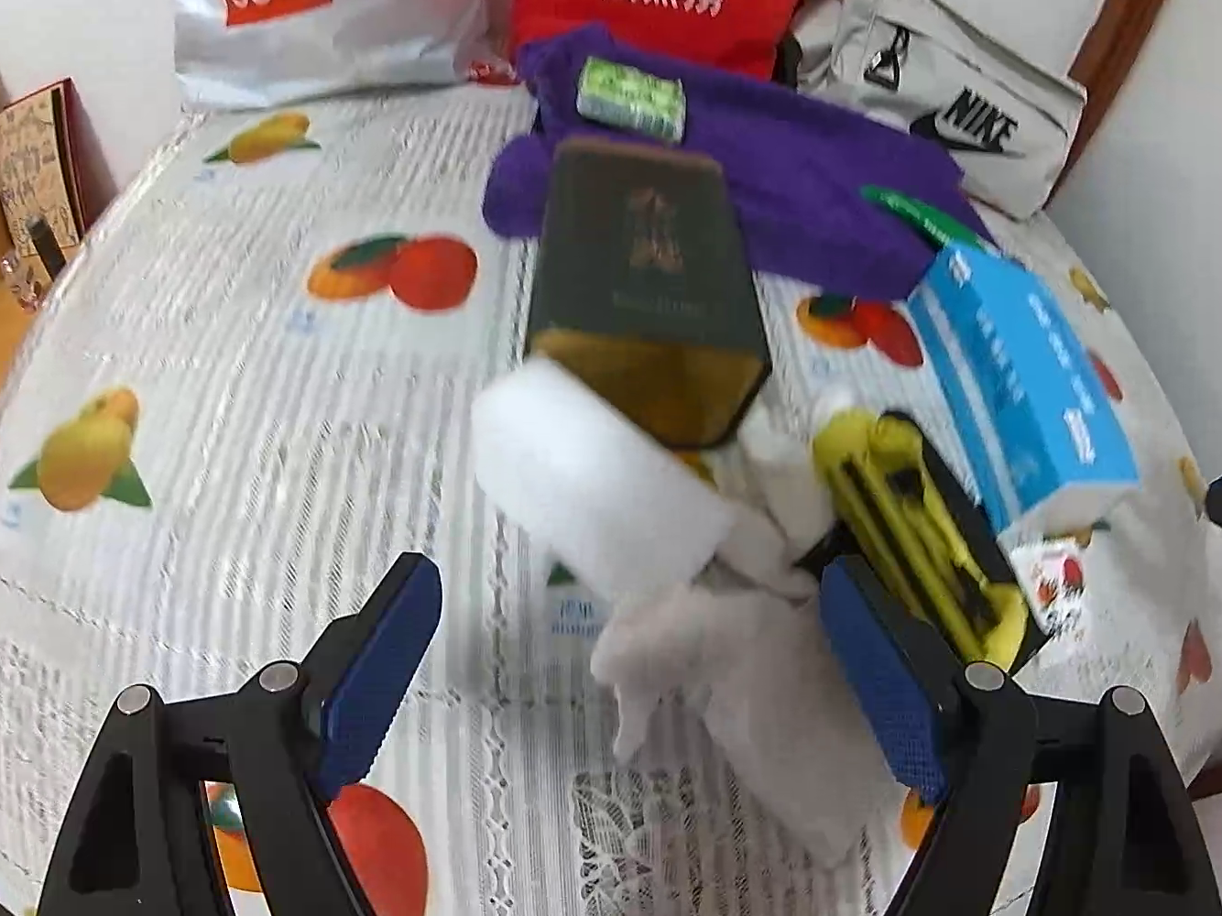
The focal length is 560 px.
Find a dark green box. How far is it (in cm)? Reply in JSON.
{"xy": [650, 288], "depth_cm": 17.9}
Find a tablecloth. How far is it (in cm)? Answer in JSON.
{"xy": [229, 371], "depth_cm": 19.5}
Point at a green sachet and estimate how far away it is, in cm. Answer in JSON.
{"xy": [925, 220], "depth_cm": 35.4}
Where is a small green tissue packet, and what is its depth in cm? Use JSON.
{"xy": [632, 101], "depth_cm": 32.6}
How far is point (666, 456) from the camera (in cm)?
15.6
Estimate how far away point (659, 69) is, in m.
0.379
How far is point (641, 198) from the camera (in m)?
0.207
